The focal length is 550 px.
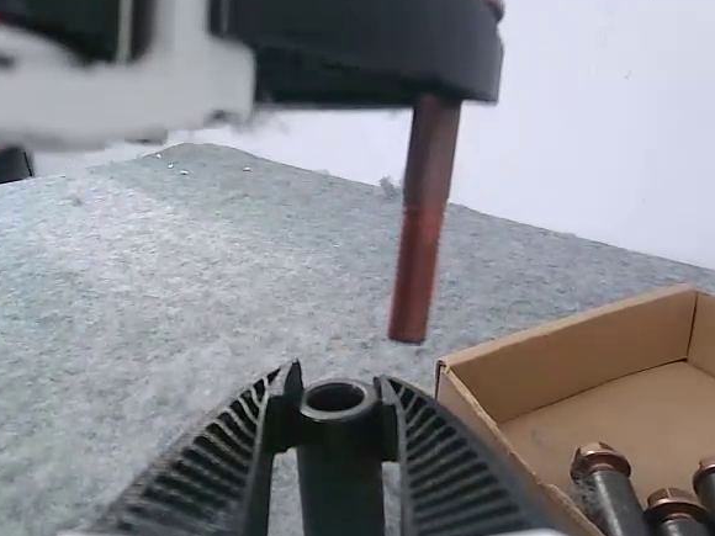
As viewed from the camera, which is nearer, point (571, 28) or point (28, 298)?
point (28, 298)

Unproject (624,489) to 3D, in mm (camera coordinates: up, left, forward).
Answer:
(-74, -89, 183)

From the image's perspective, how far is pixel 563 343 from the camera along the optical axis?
24.4 centimetres

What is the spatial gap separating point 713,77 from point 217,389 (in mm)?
357

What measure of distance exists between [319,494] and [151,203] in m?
0.430

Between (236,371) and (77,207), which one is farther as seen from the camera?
(77,207)

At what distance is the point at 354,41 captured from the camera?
6.8 cm

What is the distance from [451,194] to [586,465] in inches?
13.38

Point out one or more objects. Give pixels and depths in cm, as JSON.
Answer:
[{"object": "black sleeve", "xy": [338, 458], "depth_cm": 11.6}, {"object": "copper bolt", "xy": [423, 217], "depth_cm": 11.2}]

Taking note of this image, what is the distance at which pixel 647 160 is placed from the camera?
39.2cm

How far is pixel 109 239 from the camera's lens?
0.421 meters

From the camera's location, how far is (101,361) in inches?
11.05

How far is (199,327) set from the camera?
0.312 metres

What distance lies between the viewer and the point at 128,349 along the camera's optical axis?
0.955 ft

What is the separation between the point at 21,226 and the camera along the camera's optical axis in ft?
1.451

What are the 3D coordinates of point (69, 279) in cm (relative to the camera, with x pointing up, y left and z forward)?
(-0.7, 18.3, 36.1)

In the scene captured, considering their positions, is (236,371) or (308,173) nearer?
(236,371)

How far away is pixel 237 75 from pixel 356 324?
0.261 metres
